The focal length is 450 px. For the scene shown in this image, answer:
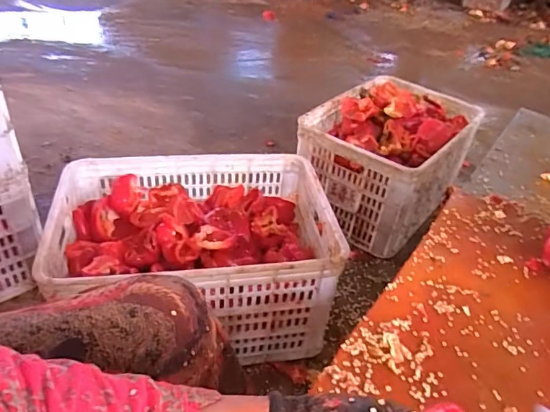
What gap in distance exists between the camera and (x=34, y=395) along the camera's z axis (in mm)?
277

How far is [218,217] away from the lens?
95.2 cm

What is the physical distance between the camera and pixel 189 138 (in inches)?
62.41

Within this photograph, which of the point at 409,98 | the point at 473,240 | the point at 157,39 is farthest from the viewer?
the point at 157,39

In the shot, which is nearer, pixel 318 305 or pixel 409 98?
pixel 318 305

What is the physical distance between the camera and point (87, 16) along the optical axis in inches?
99.08

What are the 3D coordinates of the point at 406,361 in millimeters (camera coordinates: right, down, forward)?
(150, 177, 513)

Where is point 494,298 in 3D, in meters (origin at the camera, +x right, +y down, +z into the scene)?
(0.295, 0.125, 0.607)

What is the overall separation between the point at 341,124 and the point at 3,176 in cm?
86.0

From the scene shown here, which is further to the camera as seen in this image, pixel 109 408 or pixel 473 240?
pixel 473 240

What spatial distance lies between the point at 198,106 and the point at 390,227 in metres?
1.01

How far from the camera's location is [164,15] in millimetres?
2667

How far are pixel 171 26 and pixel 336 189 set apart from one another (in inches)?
69.78

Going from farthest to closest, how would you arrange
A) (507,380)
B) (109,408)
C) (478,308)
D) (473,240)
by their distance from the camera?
(473,240), (478,308), (507,380), (109,408)

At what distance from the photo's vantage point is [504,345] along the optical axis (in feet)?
1.80

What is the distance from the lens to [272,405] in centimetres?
34.8

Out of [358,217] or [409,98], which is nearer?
[358,217]

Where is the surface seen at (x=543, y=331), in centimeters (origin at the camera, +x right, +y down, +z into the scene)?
(33.8, 15.9, 57.0)

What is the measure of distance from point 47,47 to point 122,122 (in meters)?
0.85

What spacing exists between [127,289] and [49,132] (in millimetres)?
1289

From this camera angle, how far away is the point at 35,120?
1.59m

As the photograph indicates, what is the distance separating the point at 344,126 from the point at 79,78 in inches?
50.10

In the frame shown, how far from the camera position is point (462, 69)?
2653 millimetres
